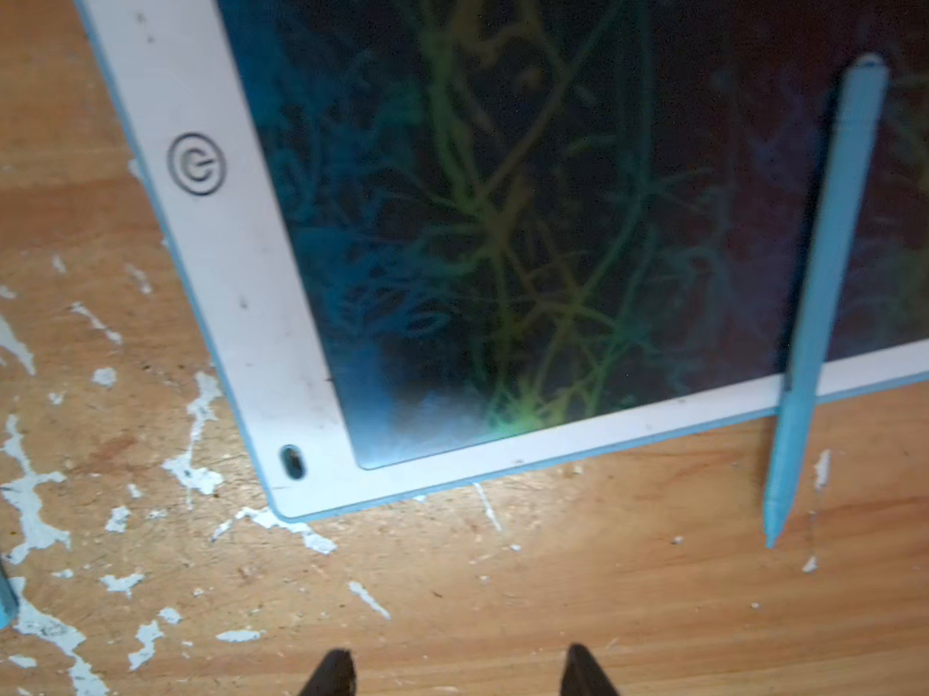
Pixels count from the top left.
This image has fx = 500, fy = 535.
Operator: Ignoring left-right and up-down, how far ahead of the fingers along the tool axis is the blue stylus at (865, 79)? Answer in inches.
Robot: roughly 2.8 in
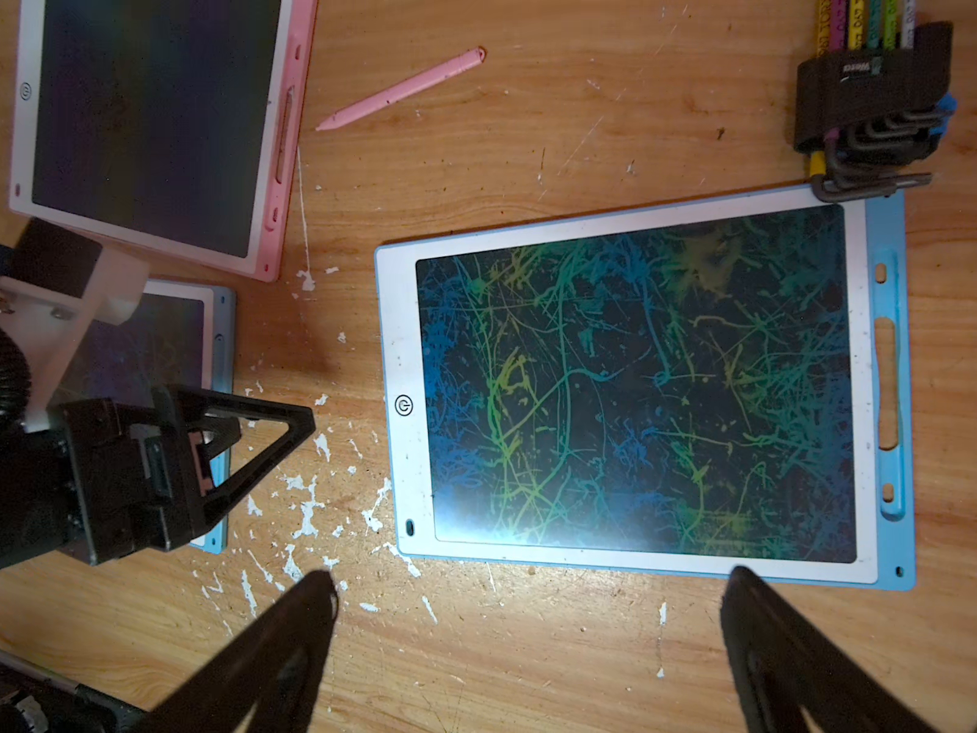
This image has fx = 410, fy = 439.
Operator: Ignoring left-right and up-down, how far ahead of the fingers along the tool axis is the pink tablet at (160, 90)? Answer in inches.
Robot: roughly 11.7 in
